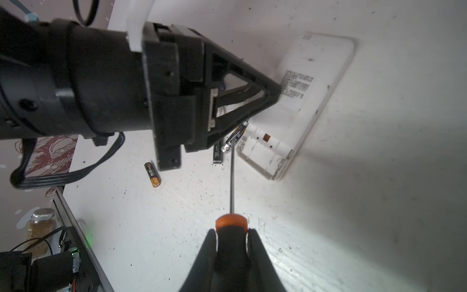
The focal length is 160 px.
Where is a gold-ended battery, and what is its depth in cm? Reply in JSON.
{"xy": [149, 167], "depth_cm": 26.0}
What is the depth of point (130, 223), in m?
0.280
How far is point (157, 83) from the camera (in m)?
0.070
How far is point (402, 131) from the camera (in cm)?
11.3
